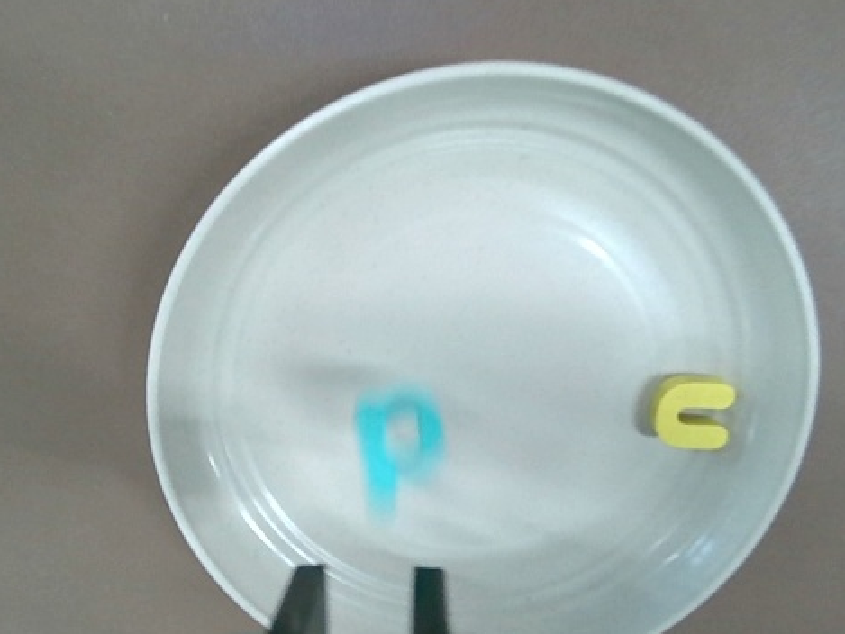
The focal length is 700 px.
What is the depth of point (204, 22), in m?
0.192
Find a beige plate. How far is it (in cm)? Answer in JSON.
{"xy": [469, 78], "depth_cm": 17.8}
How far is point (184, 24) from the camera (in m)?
0.192
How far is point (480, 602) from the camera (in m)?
0.248
